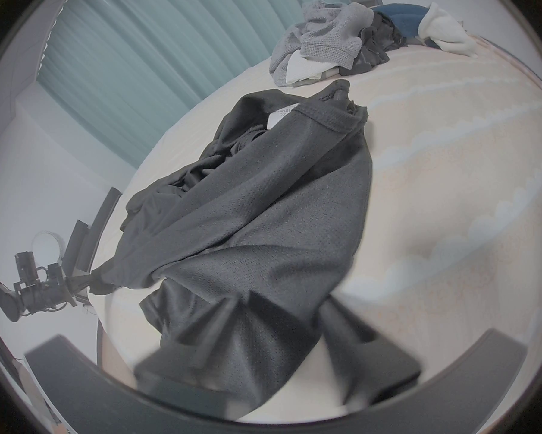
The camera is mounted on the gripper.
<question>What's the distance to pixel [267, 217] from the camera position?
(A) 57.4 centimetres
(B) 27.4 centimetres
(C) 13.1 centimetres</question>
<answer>C</answer>
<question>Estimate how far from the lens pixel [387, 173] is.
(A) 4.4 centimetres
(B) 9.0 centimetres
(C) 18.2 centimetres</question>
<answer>B</answer>
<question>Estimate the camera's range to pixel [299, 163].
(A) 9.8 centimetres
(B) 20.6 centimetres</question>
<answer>A</answer>
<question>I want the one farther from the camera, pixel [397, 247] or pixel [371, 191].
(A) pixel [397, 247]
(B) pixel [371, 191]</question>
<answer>B</answer>
